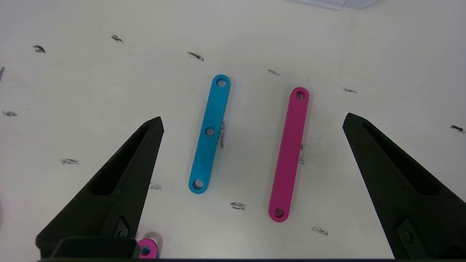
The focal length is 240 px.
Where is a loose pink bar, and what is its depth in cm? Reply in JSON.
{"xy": [289, 154], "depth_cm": 22.0}
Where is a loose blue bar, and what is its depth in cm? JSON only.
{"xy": [209, 133], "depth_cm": 23.0}
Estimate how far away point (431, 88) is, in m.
0.235
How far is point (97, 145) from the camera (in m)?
0.234
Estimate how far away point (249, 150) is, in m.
0.229
